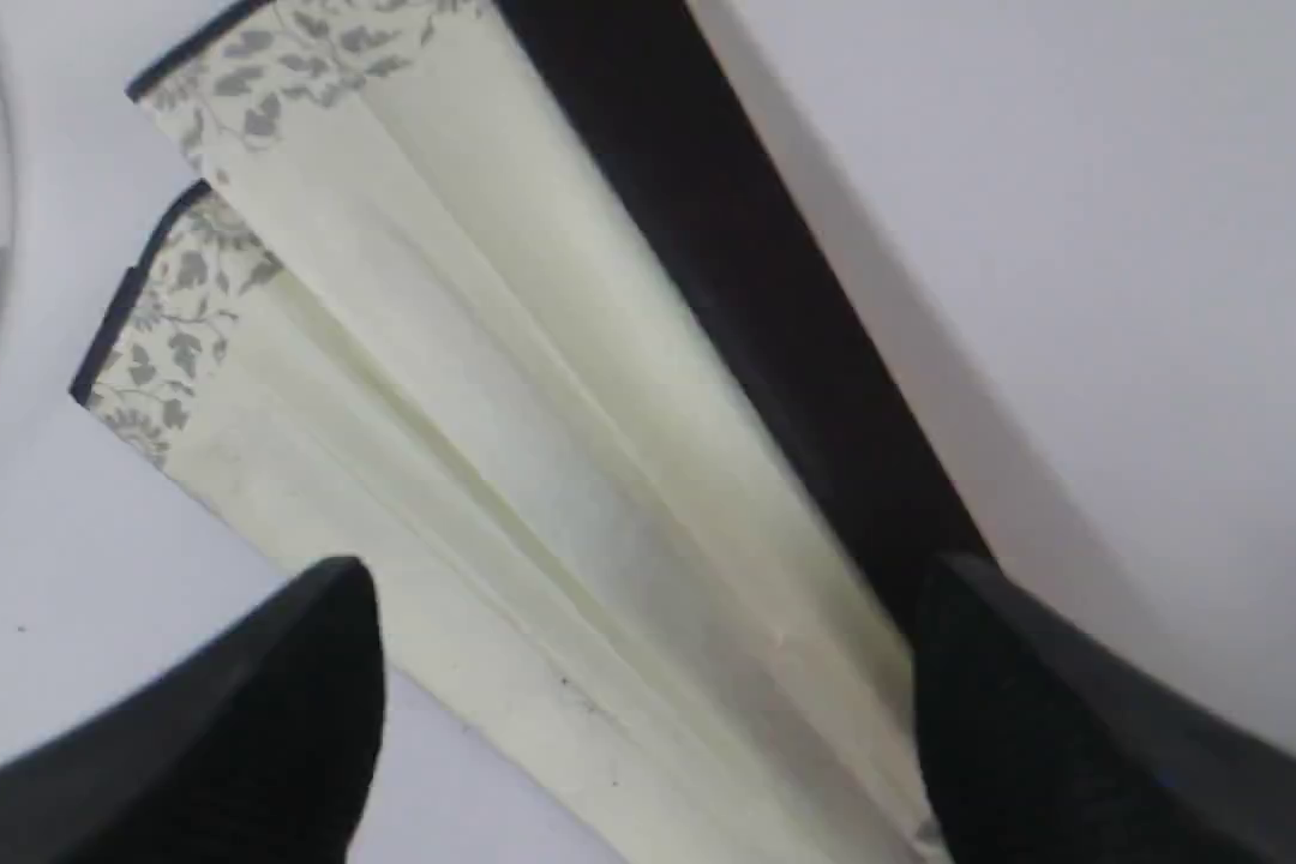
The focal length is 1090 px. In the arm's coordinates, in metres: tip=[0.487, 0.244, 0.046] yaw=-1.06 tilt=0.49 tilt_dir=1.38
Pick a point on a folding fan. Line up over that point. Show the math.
Folding fan: pixel (537, 420)
Where the gripper would land: (775, 547)
Gap right in the picture ≈ -0.043 m
Gap up in the picture ≈ 0.019 m
Picture right, in the arm's axes = (cos(yaw), sin(yaw)) = (cos(-1.06), sin(-1.06)) = (0.489, -0.872)
Picture up, in the arm's axes = (-sin(yaw), cos(yaw)) = (0.872, 0.489)
Move = gap right * picture right + gap up * picture up = -0.043 * (0.489, -0.872) + 0.019 * (0.872, 0.489) = (-0.004, 0.047) m
Goal = tip + move = (0.487, 0.244) + (-0.004, 0.047) = (0.483, 0.291) m
Length of the move = sqrt((-0.004)^2 + 0.047^2) = 0.047 m
Already lined up (within 0.02 m)? 0.047 >= 0.02, so no
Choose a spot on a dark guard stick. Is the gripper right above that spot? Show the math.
Dark guard stick: pixel (753, 312)
Where the gripper would land: (775, 547)
Gap right in the picture ≈ -0.004 m
Gap up in the picture ≈ 0.038 m
Picture right, in the arm's axes = (cos(yaw), sin(yaw)) = (cos(-1.06), sin(-1.06)) = (0.489, -0.872)
Picture up, in the arm's axes = (-sin(yaw), cos(yaw)) = (0.872, 0.489)
Move = gap right * picture right + gap up * picture up = -0.004 * (0.489, -0.872) + 0.038 * (0.872, 0.489) = (0.031, 0.022) m
Goal = tip + move = (0.487, 0.244) + (0.031, 0.022) = (0.518, 0.266) m
Length of the move = sqrt(0.031^2 + 0.022^2) = 0.038 m
Lined up (within 0.02 m)? 0.038 >= 0.02, so no
